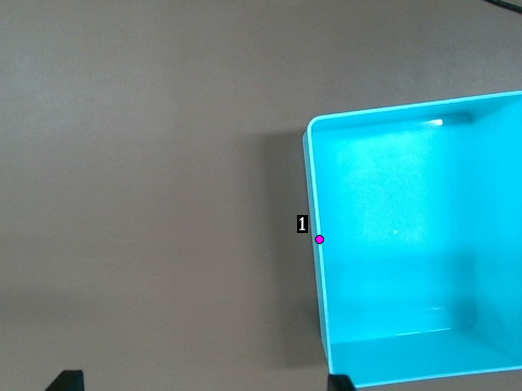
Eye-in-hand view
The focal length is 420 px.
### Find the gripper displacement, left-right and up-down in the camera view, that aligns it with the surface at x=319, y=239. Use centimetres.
right by 11.1 and up by 1.0

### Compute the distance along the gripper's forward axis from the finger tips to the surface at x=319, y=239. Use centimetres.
32.9

